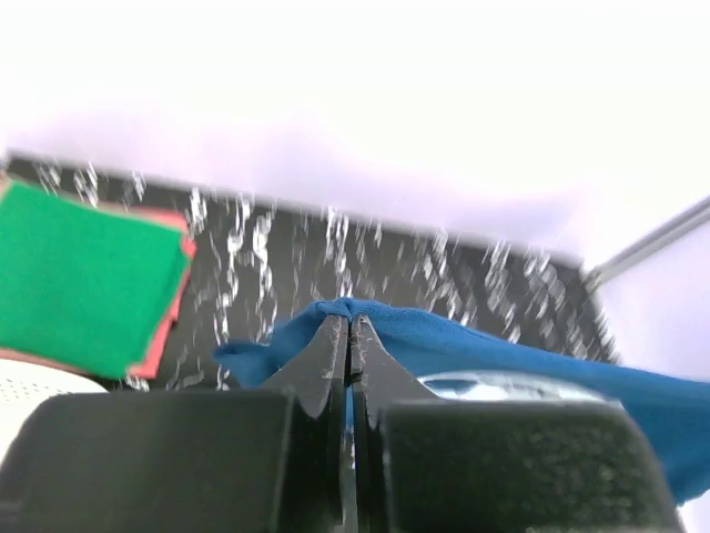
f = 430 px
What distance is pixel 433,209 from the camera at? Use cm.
about 79.4 centimeters
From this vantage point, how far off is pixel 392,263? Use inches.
about 31.1 inches
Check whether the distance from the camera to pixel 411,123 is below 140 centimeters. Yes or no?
yes
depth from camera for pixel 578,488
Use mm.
about 30 millimeters
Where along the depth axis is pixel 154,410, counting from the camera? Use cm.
about 3.4 centimeters
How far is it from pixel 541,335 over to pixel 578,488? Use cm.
about 87.8 centimeters
